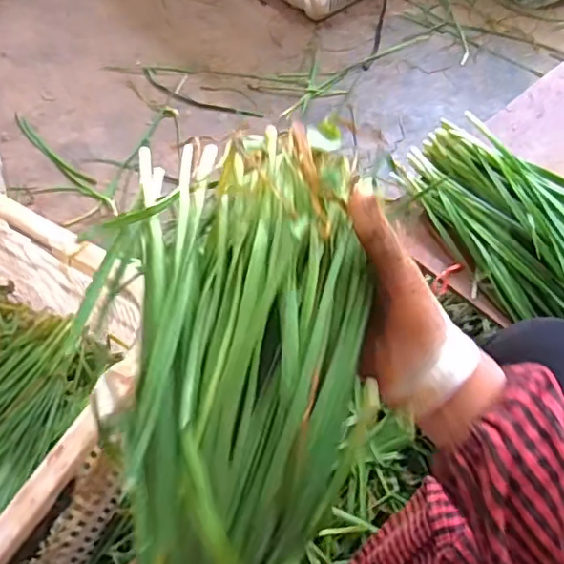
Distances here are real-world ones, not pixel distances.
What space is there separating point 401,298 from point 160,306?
139 mm

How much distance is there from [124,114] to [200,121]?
0.165 m

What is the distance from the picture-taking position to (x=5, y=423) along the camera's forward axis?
0.757 meters

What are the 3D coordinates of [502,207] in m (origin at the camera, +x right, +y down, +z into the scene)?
(0.252, -0.087, 0.648)

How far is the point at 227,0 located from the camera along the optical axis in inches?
56.19

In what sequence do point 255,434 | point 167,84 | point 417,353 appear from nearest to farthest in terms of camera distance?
1. point 255,434
2. point 417,353
3. point 167,84

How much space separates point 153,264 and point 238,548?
0.500ft

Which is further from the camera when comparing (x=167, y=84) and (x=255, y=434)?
(x=167, y=84)

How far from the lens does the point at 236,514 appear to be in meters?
0.316

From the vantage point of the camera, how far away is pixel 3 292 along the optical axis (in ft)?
2.889

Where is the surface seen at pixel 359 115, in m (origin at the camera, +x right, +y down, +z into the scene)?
(0.165, -0.355, 1.196)

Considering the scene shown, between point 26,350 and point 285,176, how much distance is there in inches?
23.73

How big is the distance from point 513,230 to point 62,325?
59.2cm

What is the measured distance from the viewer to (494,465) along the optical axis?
340 mm

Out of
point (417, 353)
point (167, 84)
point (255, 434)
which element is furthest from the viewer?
point (167, 84)

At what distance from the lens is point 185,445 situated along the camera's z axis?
307 mm

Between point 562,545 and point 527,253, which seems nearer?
point 562,545

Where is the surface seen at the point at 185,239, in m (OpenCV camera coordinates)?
(-0.056, -0.028, 0.352)

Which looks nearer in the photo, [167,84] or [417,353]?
[417,353]

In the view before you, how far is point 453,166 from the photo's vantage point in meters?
0.696

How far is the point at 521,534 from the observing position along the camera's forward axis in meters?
0.347

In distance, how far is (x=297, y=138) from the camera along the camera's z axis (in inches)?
12.91

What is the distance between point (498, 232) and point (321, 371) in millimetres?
395
